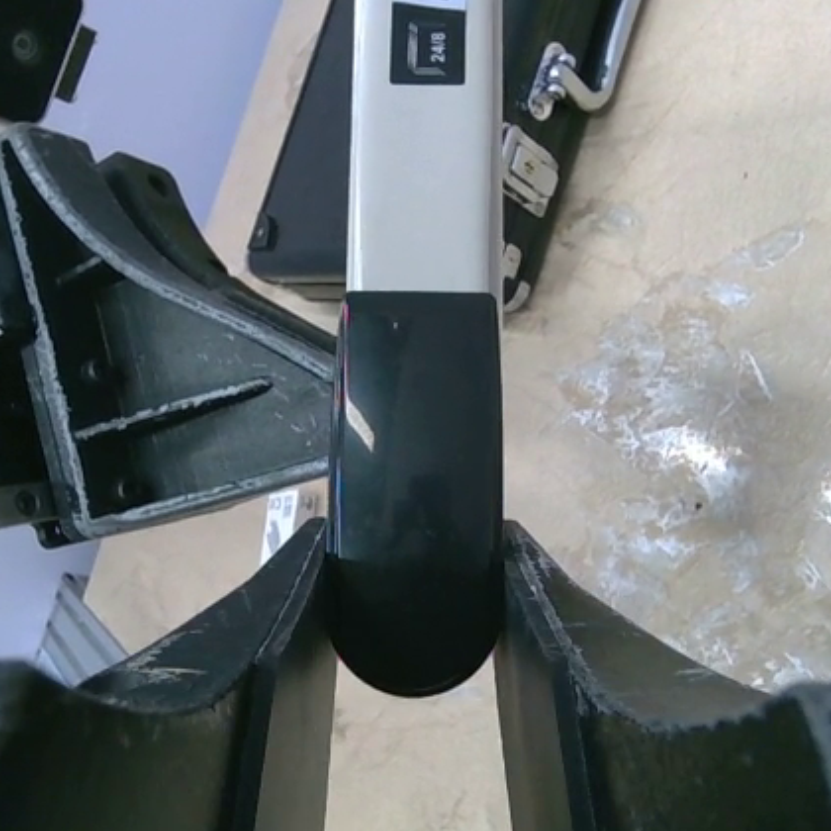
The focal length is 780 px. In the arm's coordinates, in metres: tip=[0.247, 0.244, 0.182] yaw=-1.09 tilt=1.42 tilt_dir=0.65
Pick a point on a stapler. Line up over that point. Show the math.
Stapler: at (414, 194)
Spot straight below the gripper: (802, 652)
Gap right in the image ≈ 0.033 m (as if seen from straight overhead; perspective puts the point's pixel left of the landing spot)
Gap up in the image ≈ 0.045 m
Image right, in the arm's axes = (cos(yaw), sin(yaw)) = (cos(-1.09), sin(-1.09)) = (0.462, -0.887)
Image up, in the arm's axes = (-sin(yaw), cos(yaw)) = (0.887, 0.462)
Move = gap right * image right + gap up * image up = 0.033 * (0.462, -0.887) + 0.045 * (0.887, 0.462) = (0.055, -0.008) m
Goal = tip + move = (0.247, 0.244) + (0.055, -0.008) = (0.302, 0.236) m
Length of the move = sqrt(0.055^2 + (-0.008)^2) = 0.056 m
Lined up before the move (within 0.02 m)? 0.056 >= 0.02, so no
